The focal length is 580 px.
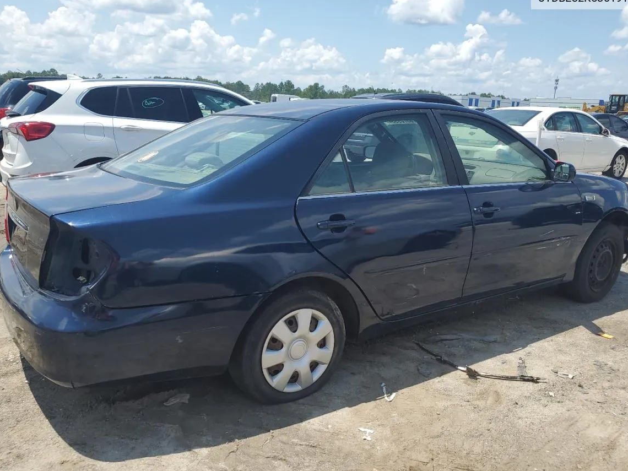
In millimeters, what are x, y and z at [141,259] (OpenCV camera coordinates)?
(-771, 106, 2572)

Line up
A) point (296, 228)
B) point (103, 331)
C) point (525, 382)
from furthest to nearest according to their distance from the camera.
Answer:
point (525, 382)
point (296, 228)
point (103, 331)

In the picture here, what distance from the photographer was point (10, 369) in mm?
3427

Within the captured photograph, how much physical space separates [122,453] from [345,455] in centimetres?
107

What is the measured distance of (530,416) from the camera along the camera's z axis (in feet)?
10.6

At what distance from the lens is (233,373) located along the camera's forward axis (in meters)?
3.03

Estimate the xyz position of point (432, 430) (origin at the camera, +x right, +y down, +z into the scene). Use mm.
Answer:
(624, 1030, 3046)

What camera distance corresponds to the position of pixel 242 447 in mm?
2814

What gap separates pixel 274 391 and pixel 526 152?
270 centimetres

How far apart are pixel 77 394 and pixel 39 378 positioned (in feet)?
1.04

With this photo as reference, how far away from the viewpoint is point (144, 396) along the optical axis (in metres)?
3.22

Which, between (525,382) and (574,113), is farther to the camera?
(574,113)

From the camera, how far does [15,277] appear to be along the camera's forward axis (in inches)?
119

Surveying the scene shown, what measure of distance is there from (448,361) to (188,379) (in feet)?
5.58

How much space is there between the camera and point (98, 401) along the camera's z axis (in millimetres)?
3131

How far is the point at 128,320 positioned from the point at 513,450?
1995 mm

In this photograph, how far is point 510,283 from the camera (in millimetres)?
4210

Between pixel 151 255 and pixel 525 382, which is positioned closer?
pixel 151 255

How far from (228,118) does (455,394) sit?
7.57 ft

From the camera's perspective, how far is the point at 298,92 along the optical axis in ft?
212

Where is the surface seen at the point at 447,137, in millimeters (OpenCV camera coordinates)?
(894, -652, 3898)

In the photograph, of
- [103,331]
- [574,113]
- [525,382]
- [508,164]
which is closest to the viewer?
[103,331]

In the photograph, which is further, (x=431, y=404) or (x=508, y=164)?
(x=508, y=164)
